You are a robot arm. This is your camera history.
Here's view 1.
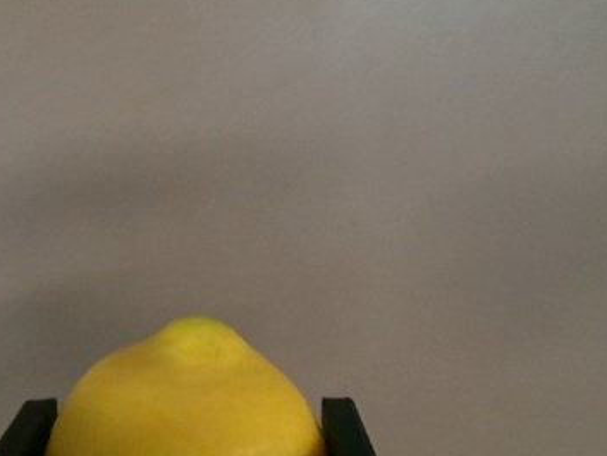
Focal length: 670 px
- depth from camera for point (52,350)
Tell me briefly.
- I'd estimate 33 centimeters.
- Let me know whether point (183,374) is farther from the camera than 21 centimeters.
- No
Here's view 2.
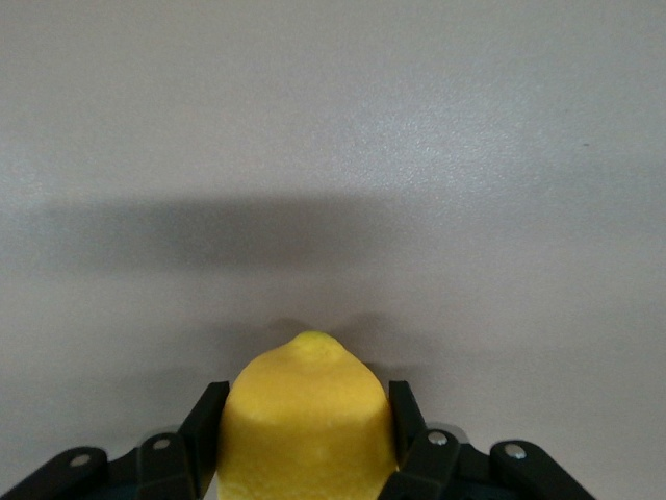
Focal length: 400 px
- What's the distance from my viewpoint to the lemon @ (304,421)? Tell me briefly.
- I'd estimate 12 centimeters.
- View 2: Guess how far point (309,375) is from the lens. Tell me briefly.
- Close to 13 centimeters.
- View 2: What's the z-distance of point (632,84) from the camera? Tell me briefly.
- Maybe 15 centimeters.
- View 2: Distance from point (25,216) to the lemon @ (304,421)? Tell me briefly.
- About 14 centimeters apart.
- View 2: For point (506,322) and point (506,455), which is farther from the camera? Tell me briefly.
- point (506,322)
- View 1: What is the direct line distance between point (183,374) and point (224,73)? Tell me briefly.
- Around 20 centimeters.
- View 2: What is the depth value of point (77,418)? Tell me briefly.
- 17 centimeters.
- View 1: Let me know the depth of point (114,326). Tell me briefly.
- 33 centimeters or so.
